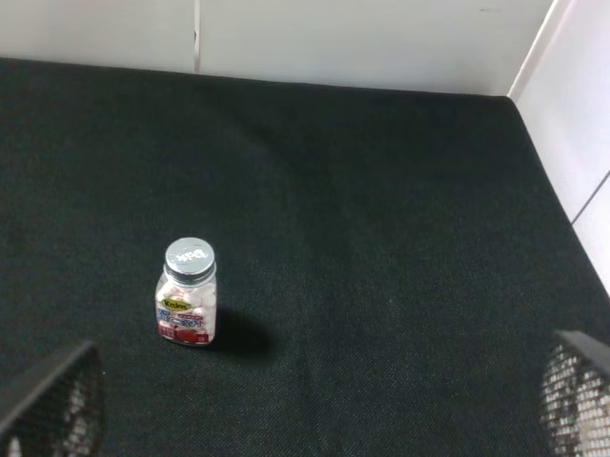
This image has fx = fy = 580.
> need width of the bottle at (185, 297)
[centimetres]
3.9
